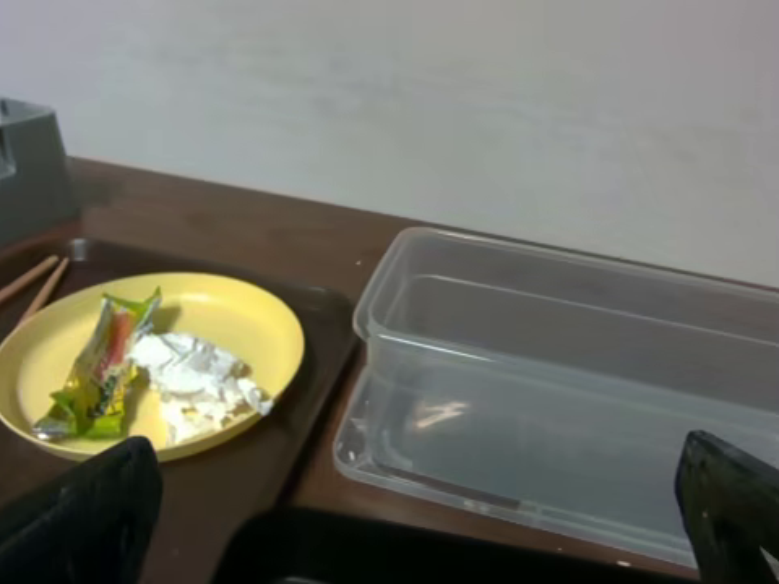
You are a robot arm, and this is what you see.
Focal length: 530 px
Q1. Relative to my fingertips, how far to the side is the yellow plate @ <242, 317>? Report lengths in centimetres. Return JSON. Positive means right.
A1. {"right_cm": -13.0}

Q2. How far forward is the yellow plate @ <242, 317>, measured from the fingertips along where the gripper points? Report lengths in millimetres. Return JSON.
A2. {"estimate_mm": 289}

